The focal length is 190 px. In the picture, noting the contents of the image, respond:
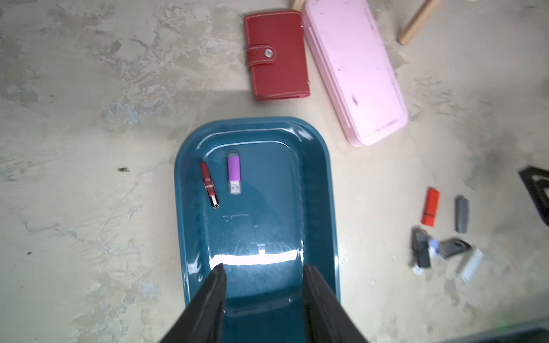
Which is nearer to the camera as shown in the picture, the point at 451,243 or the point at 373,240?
the point at 373,240

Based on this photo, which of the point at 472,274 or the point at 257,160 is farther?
the point at 472,274

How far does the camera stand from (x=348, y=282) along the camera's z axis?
28.4cm

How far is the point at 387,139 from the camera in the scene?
0.290m

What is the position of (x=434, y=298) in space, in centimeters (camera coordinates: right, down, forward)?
(27.0, 19.9, 31.1)

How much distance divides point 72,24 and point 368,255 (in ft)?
1.561

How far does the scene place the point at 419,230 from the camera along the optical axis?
0.303 meters

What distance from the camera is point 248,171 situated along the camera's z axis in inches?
10.02

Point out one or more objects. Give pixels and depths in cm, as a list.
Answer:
- pale pink case [353,68]: 24.5 cm
- purple flash drive [234,168]: 24.5 cm
- dark red flash drive [209,183]: 23.3 cm
- red wallet [277,53]: 24.3 cm

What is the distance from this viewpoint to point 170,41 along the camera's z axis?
24.0 cm

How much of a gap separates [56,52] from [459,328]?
2.245ft

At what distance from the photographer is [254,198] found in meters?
0.257

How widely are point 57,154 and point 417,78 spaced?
494mm

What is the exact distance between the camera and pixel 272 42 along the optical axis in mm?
243

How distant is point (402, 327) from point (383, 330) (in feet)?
0.107

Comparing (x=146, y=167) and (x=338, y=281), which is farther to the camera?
(x=146, y=167)

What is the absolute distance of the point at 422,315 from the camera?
0.307 metres

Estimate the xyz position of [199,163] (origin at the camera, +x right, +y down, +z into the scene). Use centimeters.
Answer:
(-8.2, -0.4, 23.1)
